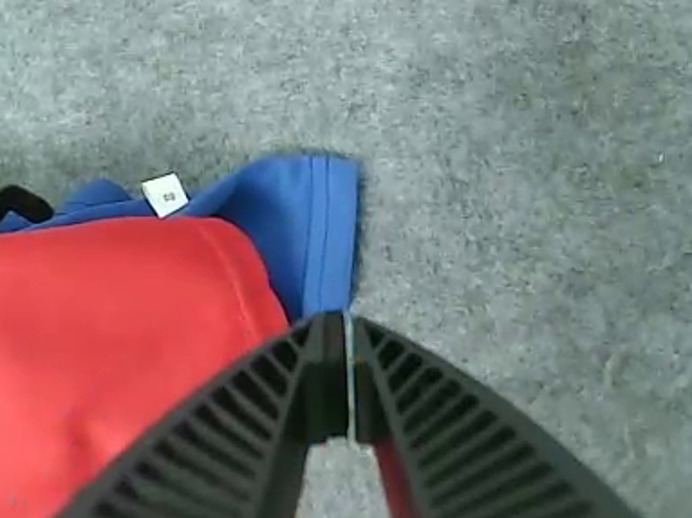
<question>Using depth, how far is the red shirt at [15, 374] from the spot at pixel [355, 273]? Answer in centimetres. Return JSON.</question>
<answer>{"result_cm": 13.3}</answer>
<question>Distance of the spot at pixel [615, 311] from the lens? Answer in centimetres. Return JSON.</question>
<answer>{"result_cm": 30.6}</answer>
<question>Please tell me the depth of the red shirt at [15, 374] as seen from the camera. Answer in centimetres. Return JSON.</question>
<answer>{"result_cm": 23.2}</answer>
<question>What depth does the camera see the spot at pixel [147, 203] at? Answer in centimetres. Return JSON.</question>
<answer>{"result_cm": 30.7}</answer>
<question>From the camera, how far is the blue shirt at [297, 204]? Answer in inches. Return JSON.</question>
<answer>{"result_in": 12.4}</answer>
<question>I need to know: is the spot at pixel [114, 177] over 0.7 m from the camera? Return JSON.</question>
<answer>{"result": false}</answer>
